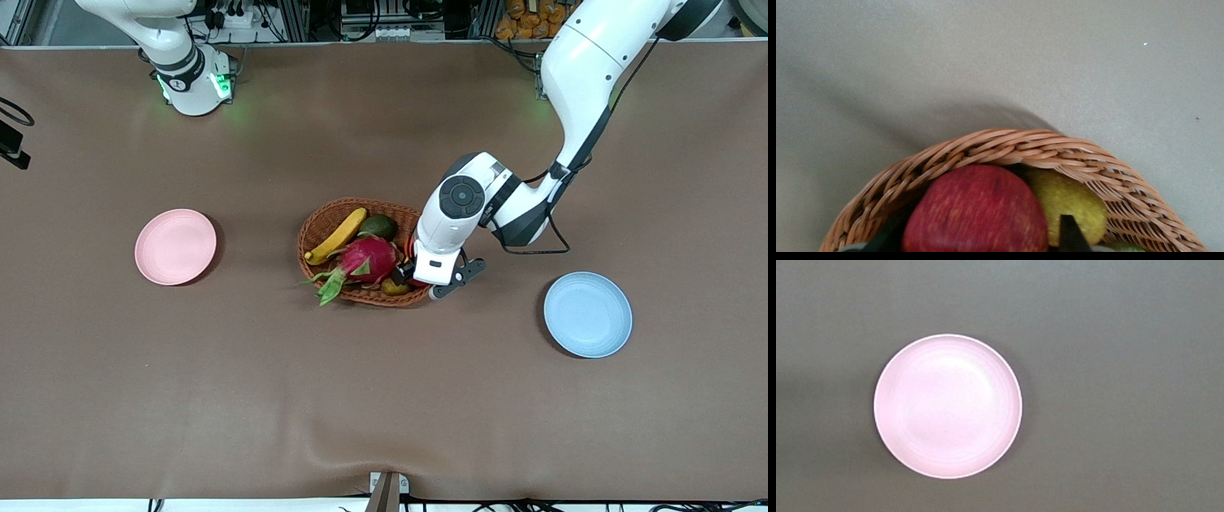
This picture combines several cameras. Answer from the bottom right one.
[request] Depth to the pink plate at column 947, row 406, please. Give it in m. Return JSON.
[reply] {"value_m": 0.649}
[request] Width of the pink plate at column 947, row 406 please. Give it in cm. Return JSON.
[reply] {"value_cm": 20.1}
